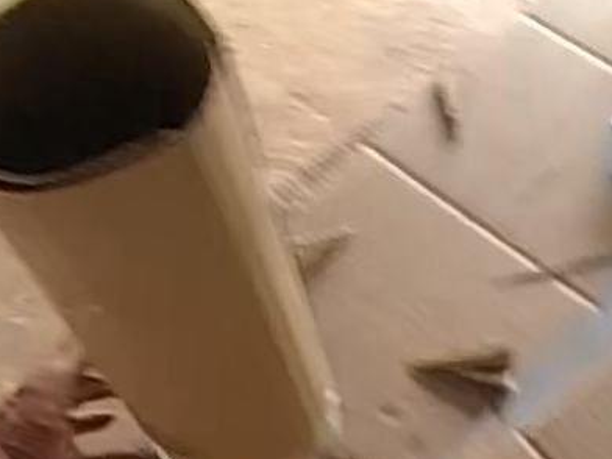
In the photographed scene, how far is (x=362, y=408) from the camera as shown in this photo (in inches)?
30.91

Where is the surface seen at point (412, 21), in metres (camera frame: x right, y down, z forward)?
(0.206, -0.400, 2.057)

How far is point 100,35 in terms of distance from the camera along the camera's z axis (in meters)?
0.517

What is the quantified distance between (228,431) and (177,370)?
69 mm

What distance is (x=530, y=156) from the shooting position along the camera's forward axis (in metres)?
0.875

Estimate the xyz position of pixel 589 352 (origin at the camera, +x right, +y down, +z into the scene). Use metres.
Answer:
(0.202, 0.087, 0.780)

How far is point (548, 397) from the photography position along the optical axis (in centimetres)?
76.4

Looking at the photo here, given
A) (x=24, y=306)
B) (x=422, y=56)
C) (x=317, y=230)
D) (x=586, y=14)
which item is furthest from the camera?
(x=422, y=56)

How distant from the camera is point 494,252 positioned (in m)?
0.833

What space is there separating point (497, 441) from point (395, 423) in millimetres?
73

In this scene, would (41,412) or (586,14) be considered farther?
(586,14)

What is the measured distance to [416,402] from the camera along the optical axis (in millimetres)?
781

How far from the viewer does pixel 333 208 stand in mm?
872

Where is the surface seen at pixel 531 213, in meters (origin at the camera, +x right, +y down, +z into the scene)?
(0.181, -0.013, 0.871)

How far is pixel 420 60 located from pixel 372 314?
1.115 m

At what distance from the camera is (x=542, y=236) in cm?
87.0

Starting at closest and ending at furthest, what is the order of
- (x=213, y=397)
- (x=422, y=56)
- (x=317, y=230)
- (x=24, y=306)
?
(x=213, y=397) < (x=317, y=230) < (x=24, y=306) < (x=422, y=56)

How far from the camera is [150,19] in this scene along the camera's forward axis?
491 millimetres

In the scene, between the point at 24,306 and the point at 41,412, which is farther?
the point at 24,306

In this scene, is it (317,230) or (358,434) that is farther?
(317,230)

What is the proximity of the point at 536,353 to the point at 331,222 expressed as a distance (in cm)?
19.0

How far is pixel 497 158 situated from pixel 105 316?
44.2cm

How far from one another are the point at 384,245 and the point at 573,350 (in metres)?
0.162
